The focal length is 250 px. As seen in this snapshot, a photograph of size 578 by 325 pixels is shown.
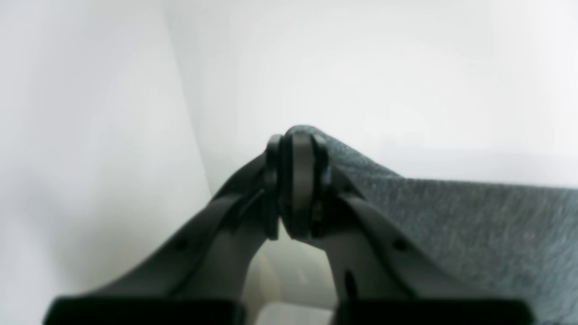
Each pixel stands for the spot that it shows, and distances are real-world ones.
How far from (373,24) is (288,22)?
17.9cm

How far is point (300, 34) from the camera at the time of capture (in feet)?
1.752

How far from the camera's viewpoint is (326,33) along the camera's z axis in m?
0.519

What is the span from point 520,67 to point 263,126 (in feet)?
1.755

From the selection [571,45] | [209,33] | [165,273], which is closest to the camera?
[165,273]

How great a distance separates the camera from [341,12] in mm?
501

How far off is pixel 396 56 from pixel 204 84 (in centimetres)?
46.3

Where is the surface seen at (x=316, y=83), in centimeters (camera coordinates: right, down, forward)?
(5.1, -18.5, 55.8)

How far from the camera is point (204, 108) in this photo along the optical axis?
66.0 cm

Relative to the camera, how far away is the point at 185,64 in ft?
2.074

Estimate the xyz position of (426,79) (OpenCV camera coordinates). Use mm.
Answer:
(266, -173, 493)

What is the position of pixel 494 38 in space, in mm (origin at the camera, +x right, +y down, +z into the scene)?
(368, -232, 443)

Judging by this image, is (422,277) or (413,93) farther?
(413,93)

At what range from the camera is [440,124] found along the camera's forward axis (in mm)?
509

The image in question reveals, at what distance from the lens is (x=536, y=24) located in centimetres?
42.0

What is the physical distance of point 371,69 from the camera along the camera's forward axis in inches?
20.37

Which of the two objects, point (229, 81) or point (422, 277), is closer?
point (422, 277)

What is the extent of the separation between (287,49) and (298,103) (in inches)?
4.70

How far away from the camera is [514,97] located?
457 mm

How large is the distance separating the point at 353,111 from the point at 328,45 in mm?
151

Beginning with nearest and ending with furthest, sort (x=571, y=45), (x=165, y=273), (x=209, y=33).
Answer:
1. (x=165, y=273)
2. (x=571, y=45)
3. (x=209, y=33)

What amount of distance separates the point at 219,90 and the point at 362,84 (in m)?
0.357

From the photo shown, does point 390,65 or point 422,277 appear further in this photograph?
point 390,65
